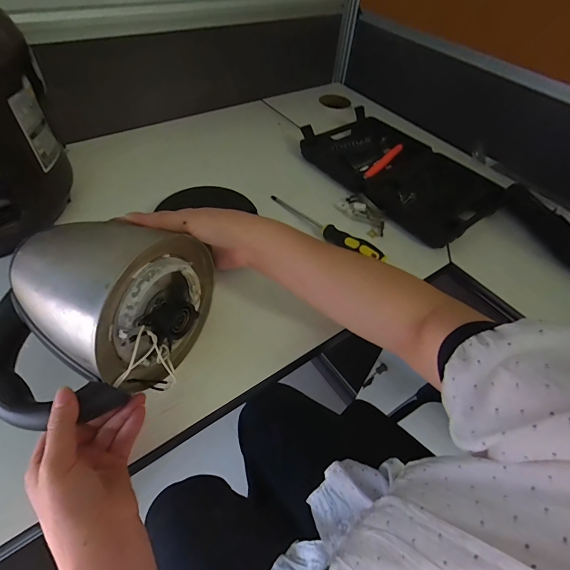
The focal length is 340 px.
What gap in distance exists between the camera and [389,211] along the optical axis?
1.838 feet

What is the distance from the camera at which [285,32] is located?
2.717 ft

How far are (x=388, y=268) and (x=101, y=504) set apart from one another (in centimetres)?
31.7

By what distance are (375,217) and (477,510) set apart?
42.9 centimetres

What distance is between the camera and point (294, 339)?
42.3cm

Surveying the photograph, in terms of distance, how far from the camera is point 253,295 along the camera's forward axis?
0.438 m

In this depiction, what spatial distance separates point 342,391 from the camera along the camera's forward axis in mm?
1098

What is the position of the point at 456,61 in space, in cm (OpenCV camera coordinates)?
(32.1, -41.9, 64.4)

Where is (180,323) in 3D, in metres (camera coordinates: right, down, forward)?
(-0.098, 0.036, 0.324)

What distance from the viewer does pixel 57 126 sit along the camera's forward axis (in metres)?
0.695

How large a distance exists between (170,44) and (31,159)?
449mm

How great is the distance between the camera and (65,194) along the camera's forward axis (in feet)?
1.655

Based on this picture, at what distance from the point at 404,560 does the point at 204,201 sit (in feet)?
1.521

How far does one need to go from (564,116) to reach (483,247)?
247mm

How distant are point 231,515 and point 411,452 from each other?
34.0 centimetres

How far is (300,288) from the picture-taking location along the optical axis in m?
0.361

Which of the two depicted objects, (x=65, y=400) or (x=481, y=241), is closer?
(x=65, y=400)

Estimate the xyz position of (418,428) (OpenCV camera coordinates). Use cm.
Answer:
(25.4, 27.3, 65.2)

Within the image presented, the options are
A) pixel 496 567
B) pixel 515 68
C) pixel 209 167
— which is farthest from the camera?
pixel 209 167

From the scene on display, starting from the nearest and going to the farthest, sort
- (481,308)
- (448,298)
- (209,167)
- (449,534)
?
(449,534), (448,298), (481,308), (209,167)

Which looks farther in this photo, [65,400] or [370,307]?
[370,307]

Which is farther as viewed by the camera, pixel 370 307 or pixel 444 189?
pixel 444 189

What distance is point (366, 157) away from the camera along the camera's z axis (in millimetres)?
639
